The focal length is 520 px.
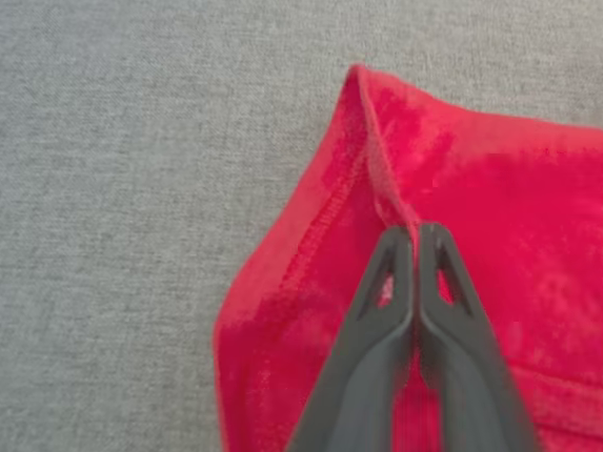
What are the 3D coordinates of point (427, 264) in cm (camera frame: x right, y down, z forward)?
(2.3, 0.7, 9.0)

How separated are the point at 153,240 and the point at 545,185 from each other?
0.109 metres

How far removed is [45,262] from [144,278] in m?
0.028

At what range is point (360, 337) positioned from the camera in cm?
7.8

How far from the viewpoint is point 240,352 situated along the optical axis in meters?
0.133

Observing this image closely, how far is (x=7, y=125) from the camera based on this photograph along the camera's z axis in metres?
0.179

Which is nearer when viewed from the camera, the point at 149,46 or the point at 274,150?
the point at 274,150

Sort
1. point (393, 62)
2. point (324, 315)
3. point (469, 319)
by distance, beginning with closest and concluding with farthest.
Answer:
point (469, 319) < point (324, 315) < point (393, 62)

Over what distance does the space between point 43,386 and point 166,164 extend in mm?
68

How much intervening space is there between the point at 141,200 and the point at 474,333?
11.6 cm

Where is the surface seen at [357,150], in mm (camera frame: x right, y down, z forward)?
(16, -21, 144)

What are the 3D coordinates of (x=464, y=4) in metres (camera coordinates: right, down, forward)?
(0.064, -0.089, 0.195)

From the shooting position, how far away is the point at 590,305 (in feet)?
0.344

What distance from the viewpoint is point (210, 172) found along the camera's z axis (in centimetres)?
16.4

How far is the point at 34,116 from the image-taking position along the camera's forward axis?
0.180 m

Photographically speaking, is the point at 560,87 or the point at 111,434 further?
the point at 560,87

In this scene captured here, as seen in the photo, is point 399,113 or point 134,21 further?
point 134,21

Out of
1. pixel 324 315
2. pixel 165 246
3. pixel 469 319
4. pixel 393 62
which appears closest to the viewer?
pixel 469 319

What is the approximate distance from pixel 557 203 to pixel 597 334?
1.28 inches

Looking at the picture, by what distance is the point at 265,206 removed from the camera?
15.7 cm

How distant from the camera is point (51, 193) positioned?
0.166 metres

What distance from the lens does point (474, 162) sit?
0.129m
